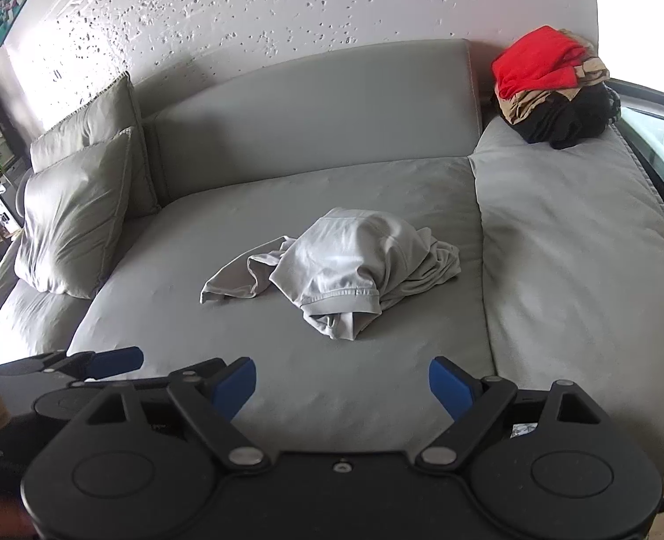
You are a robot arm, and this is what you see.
What's the depth of point x=565, y=217 in this frame? Answer in inches.
14in
how about point x=338, y=6, is it farther than 10in from the camera
Reply YES or NO.
YES
For point x=543, y=488 and point x=560, y=211, which is farther from the camera?
point x=560, y=211
how about point x=472, y=309, is it farther than 8in from the camera
Reply YES or NO.
YES
Of point x=266, y=277 and point x=485, y=292, which is a longer way from the camera?
point x=266, y=277
Straight-line distance, point x=338, y=6 to point x=485, y=292? Answer in inches.
28in
